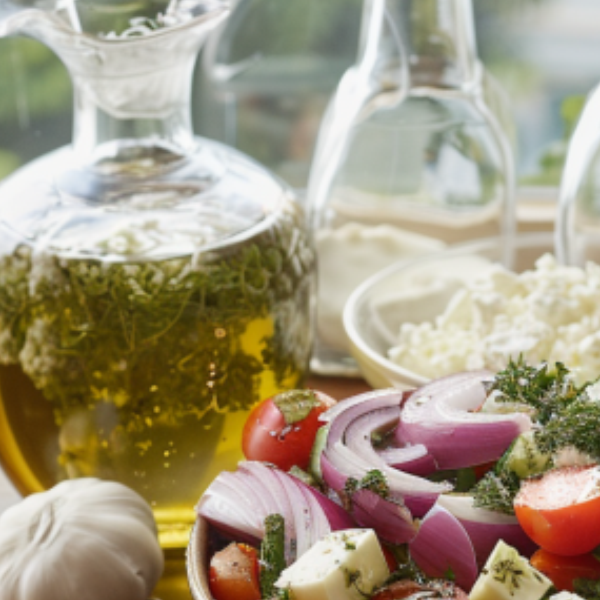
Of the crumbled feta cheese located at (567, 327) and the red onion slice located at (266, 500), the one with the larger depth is the crumbled feta cheese.
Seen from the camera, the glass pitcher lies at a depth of ninety-two centimetres.
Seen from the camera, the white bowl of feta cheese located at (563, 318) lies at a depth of one hundred one centimetres.
